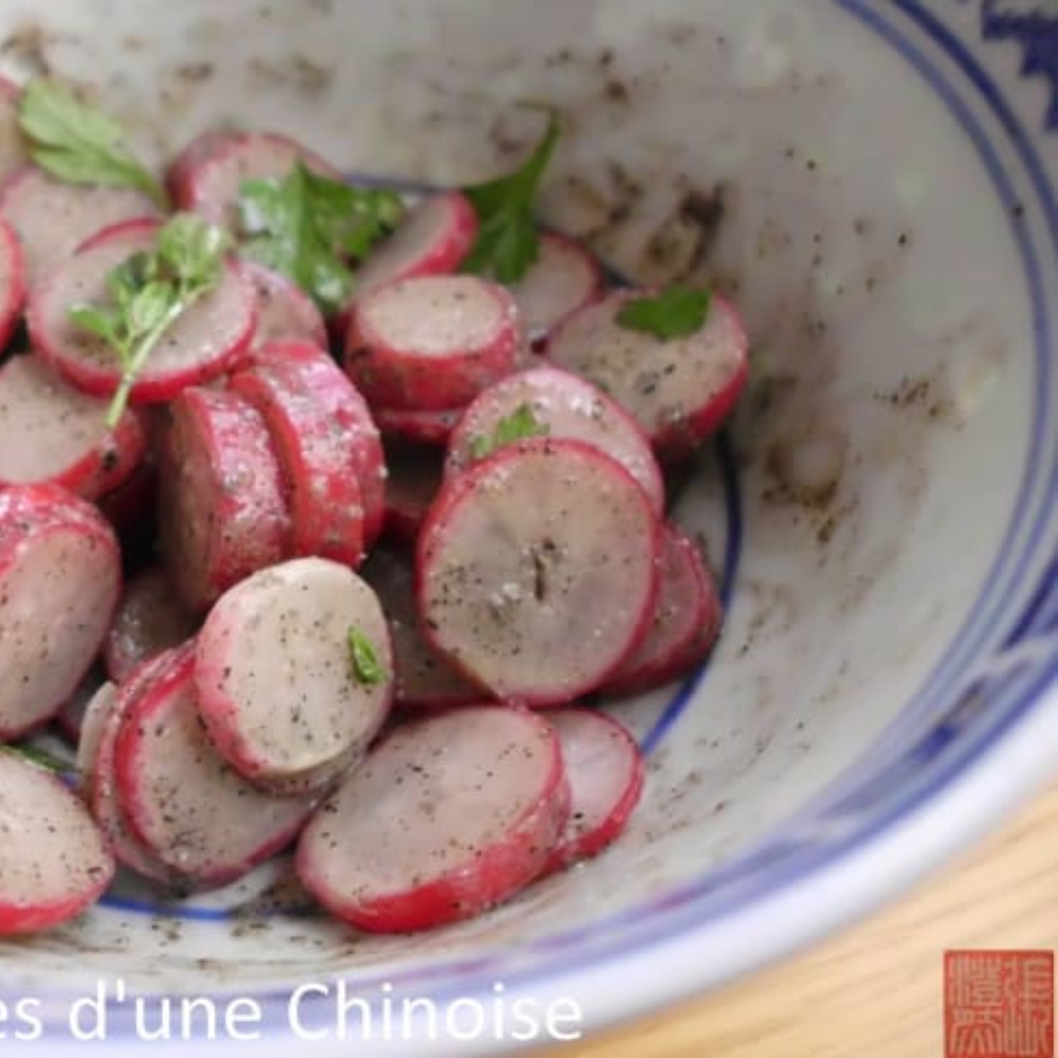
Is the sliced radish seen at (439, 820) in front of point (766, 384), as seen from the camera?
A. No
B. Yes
B
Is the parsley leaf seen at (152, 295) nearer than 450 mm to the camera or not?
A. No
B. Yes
B
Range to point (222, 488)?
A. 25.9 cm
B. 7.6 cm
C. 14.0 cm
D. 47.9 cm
A
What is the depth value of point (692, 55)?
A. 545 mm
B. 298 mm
B
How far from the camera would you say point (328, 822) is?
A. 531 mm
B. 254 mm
B
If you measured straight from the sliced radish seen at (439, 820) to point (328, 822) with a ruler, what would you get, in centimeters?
1.4 cm
